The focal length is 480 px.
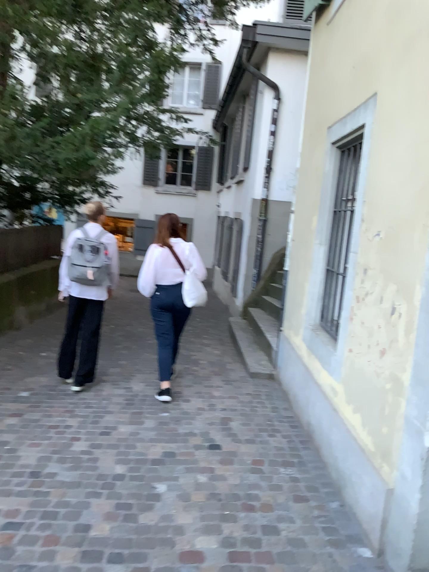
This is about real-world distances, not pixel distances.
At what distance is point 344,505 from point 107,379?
8.78ft

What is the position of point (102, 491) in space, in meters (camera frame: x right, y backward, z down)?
(-0.62, -2.64, 1.18)

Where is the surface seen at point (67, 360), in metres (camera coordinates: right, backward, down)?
(-1.34, -4.34, 0.73)

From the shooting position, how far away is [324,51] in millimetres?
4020

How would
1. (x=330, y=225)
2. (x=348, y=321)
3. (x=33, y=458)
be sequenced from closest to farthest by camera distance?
(x=348, y=321) → (x=33, y=458) → (x=330, y=225)

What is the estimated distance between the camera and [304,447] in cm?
329

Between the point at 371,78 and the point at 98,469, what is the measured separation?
9.18ft

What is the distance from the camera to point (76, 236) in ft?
13.7

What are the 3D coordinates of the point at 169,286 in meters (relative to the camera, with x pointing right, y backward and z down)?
(-0.39, -4.22, 0.06)

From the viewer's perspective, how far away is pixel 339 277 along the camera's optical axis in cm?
323

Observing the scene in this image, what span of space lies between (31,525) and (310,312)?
2446 mm

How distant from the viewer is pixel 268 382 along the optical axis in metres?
4.77

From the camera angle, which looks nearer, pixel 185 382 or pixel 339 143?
pixel 339 143

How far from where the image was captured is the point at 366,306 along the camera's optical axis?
2.52m

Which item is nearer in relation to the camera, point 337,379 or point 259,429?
point 337,379

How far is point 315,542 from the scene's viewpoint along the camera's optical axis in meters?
2.28

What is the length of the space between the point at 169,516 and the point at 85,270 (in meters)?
2.33

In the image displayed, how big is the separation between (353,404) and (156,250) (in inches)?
87.8

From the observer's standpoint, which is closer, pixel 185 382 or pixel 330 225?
pixel 330 225

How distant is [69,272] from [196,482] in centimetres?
223

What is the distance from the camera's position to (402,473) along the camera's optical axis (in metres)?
1.96

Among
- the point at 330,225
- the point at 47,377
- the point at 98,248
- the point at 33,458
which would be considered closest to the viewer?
the point at 33,458

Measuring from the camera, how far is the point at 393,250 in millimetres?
2266
